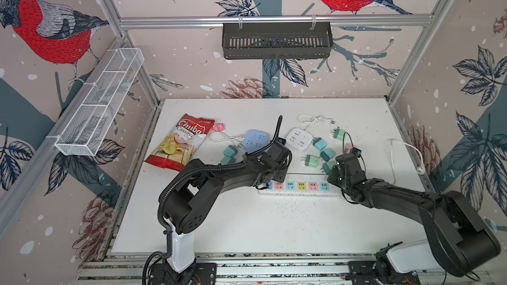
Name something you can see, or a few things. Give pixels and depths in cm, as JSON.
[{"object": "white square socket cable", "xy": [310, 119], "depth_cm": 112.9}, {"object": "pink pig toy", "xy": [218, 127], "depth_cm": 110.2}, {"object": "aluminium base rail", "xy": [325, 282], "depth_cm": 74.1}]
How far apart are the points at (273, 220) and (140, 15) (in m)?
0.902
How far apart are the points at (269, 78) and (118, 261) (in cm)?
92.5
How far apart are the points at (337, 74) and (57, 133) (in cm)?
107.0
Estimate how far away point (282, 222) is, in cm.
86.1
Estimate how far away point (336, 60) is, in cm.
111.9
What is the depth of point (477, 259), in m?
0.430
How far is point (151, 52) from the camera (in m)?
1.075
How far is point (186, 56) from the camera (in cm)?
109.5
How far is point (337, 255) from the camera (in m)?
0.809
